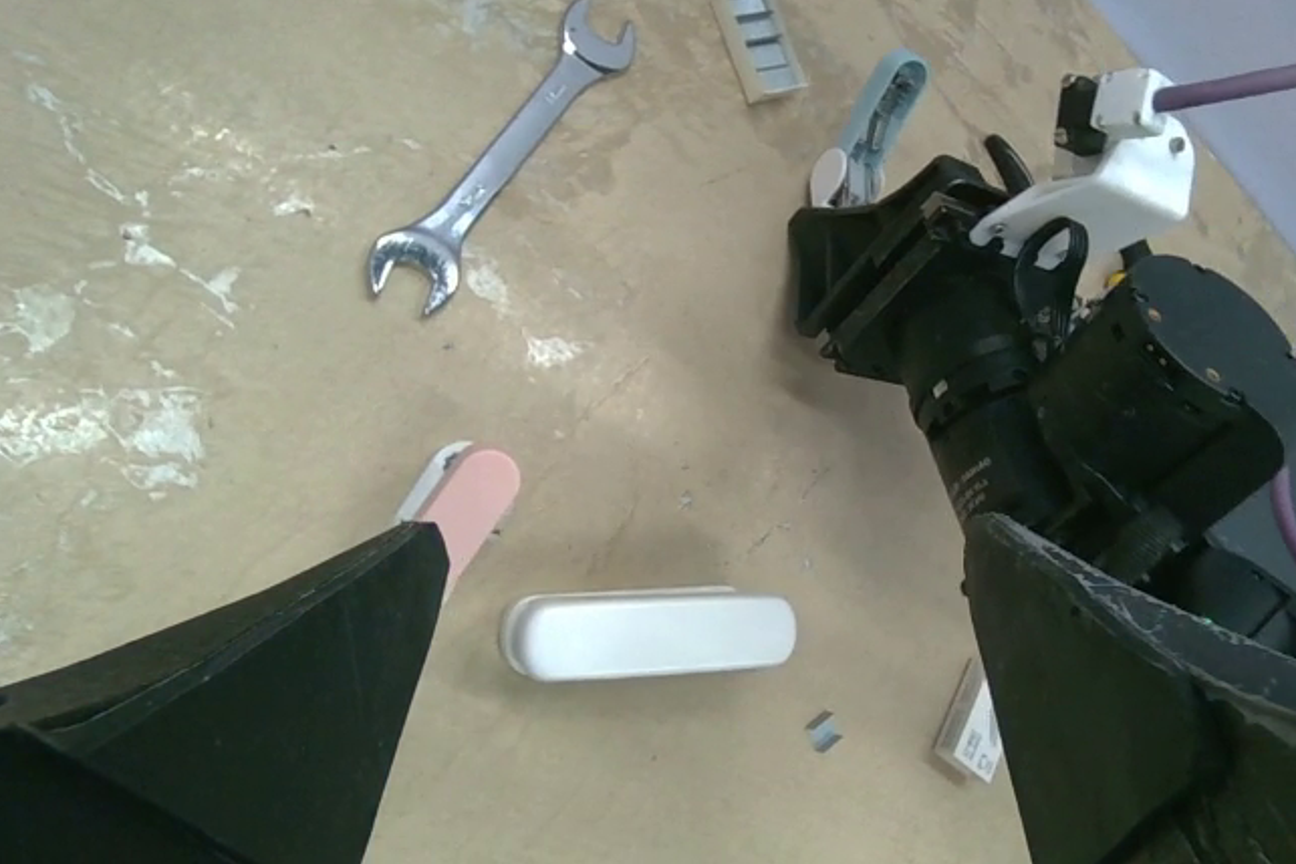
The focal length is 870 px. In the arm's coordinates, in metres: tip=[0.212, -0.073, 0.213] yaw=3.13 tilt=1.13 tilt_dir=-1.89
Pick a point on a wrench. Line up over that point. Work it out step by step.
Wrench: at (426, 242)
Going straight down, the gripper lands at: (415, 555)
Offset right in the image ≈ -0.007 m
Offset up in the image ≈ 0.117 m
Image right, in the arm's axes = (cos(yaw), sin(yaw)) = (cos(3.13), sin(3.13)) = (-1.000, 0.012)
Image up, in the arm's axes = (-sin(yaw), cos(yaw)) = (-0.012, -1.000)
Move = offset right · image right + offset up · image up = -0.007 · (-1.000, 0.012) + 0.117 · (-0.012, -1.000) = (0.006, -0.117) m
Goal = tip + move = (0.212, -0.073) + (0.006, -0.117) = (0.218, -0.190) m
Length of the move = √(0.006² + (-0.117)²) = 0.117 m
Lined up before the move (within 0.02 m)? 0.117 ≥ 0.02, so no
